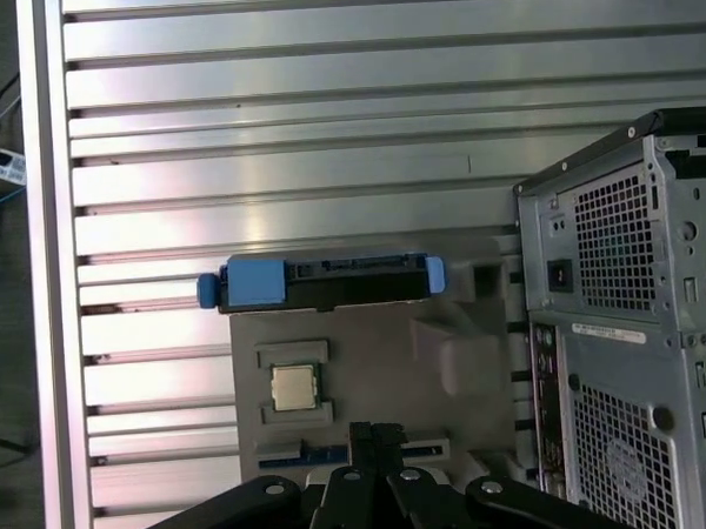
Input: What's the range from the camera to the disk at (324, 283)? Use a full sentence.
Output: Measured from the camera, the disk at (324, 283) is 220 millimeters away.
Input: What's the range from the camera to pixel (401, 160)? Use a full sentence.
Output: Measured from the camera, pixel (401, 160) is 382 millimeters away.
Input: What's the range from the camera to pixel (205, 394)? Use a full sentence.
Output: Measured from the camera, pixel (205, 394) is 368 millimeters away.
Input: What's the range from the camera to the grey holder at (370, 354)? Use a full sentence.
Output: Measured from the camera, the grey holder at (370, 354) is 366 millimeters away.
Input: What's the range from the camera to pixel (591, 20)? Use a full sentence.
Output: Measured from the camera, pixel (591, 20) is 394 millimeters away.
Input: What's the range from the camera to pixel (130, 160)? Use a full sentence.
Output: Measured from the camera, pixel (130, 160) is 375 millimeters away.
